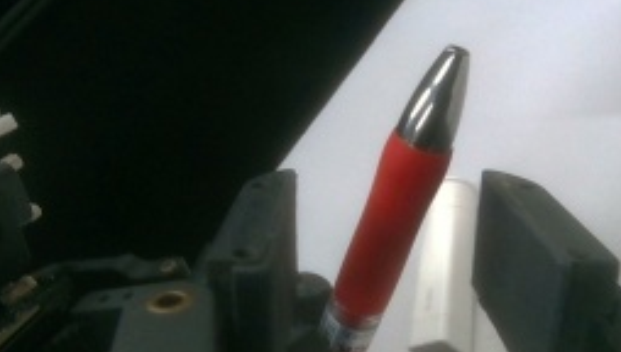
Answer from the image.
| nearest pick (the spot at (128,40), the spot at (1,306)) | spot at (1,306) |
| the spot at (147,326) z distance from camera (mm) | 64 |
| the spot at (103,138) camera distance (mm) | 1156 |
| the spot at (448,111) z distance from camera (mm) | 84 |
